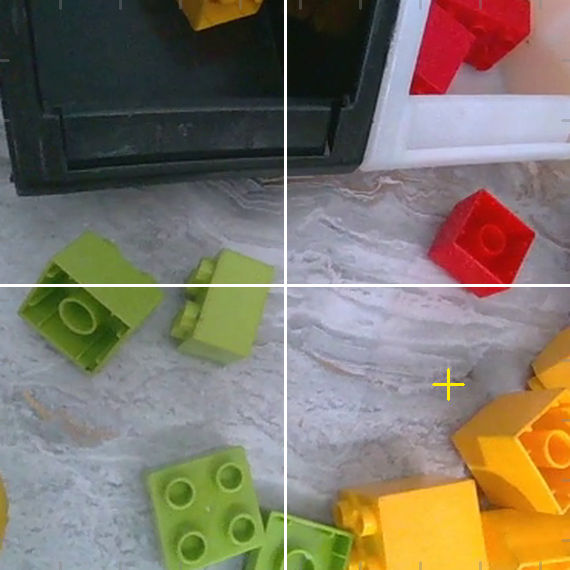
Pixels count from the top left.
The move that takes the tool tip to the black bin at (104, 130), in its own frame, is 2.4 inches left, 1.2 inches up and 4.4 inches forward.
